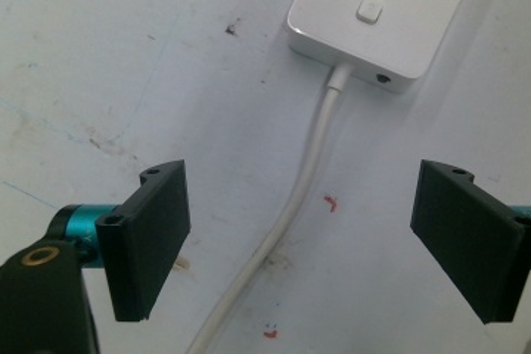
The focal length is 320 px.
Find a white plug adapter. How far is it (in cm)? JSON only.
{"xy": [379, 34], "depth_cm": 18.0}
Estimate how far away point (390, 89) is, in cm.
20.2
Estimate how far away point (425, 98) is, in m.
0.205
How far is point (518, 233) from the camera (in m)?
0.067
